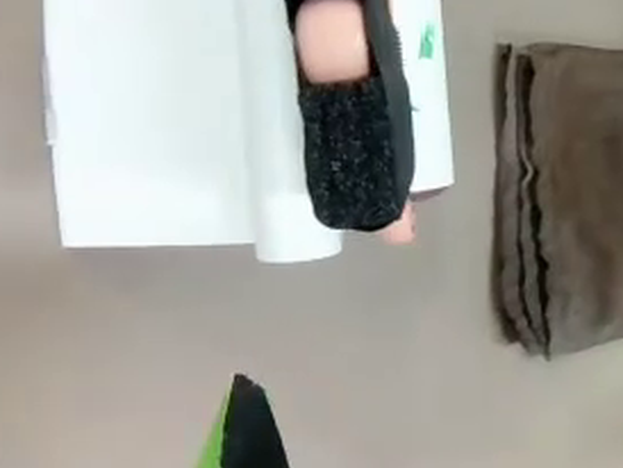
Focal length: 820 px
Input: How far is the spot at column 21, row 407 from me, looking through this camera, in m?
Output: 0.297 m.
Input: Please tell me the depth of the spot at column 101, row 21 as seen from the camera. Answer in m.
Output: 0.276 m.
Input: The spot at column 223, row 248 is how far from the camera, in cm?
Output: 33.4 cm.
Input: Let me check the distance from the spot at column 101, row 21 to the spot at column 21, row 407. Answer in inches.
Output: 5.7 in.
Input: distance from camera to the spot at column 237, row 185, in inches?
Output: 10.3 in.
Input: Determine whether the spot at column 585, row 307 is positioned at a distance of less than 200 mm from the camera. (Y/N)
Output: N.
